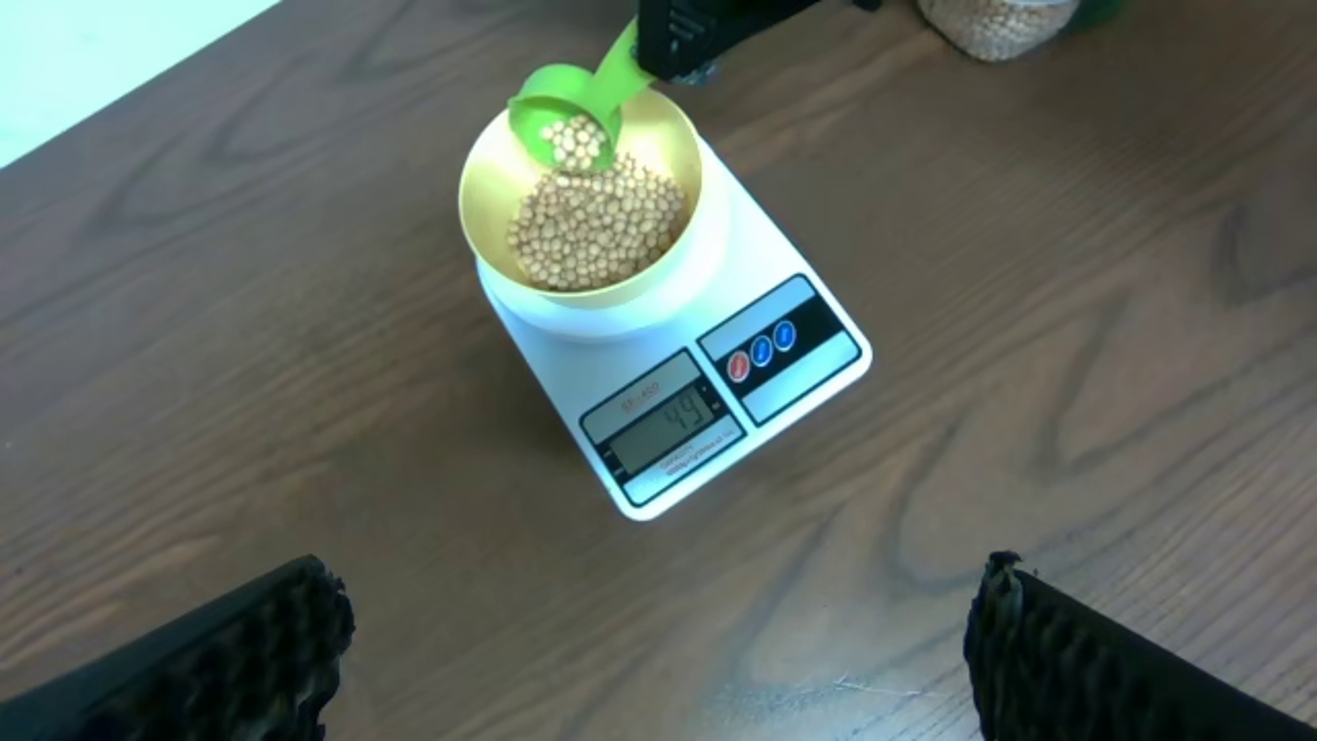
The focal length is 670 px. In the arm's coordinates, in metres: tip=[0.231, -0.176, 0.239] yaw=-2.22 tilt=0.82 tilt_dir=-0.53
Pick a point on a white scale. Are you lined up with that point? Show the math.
White scale: pixel (813, 375)
Going straight down, the gripper lands at: (720, 617)
Error right in the picture: about 0.050 m
Error up in the picture: about 0.117 m
Picture right, in the arm's axes = (cos(yaw), sin(yaw)) = (cos(-2.22), sin(-2.22)) = (-0.605, -0.797)
Picture up, in the arm's axes = (-sin(yaw), cos(yaw)) = (0.797, -0.605)
Move = error right * picture right + error up * picture up = 0.050 * (-0.605, -0.797) + 0.117 * (0.797, -0.605) = (0.063, -0.111) m
New position = tip + move = (0.231, -0.176) + (0.063, -0.111) = (0.294, -0.287) m
Length of the move = sqrt(0.063^2 + (-0.111)^2) = 0.128 m
Lined up (within 0.02 m)? 0.128 >= 0.02, so no
